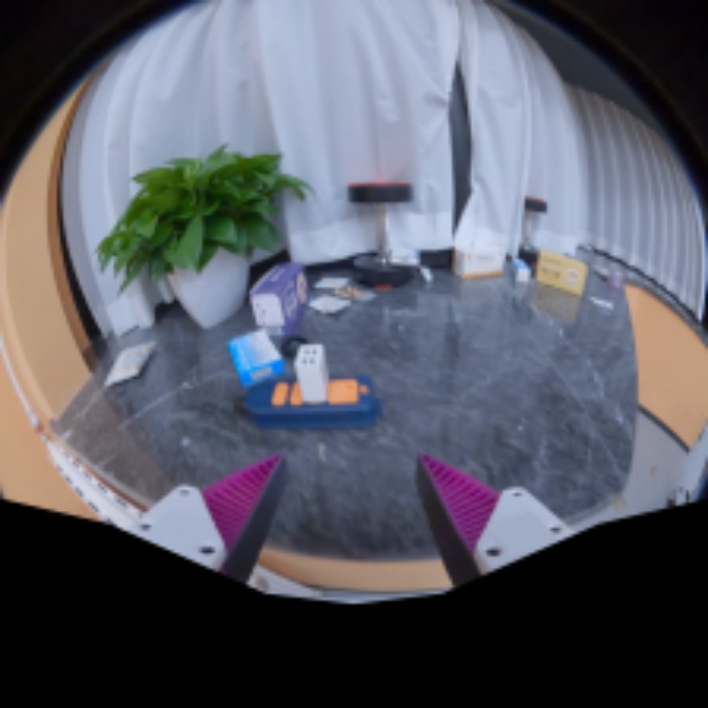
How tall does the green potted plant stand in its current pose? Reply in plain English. In this pose, the height of the green potted plant is 36.2 centimetres.
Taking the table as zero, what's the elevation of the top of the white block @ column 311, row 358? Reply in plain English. The top of the white block @ column 311, row 358 is 8.8 centimetres above the table.
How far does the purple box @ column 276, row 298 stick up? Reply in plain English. The purple box @ column 276, row 298 rises 9.6 centimetres from the table.
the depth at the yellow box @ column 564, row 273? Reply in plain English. The estimated depth of the yellow box @ column 564, row 273 from the camera is 64.6 centimetres.
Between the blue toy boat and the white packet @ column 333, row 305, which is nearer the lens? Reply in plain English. The white packet @ column 333, row 305 and the blue toy boat differ in depth, and the closer of them is the blue toy boat.
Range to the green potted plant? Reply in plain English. Relative to the camera, the green potted plant sits at a depth of 37.1 centimetres.
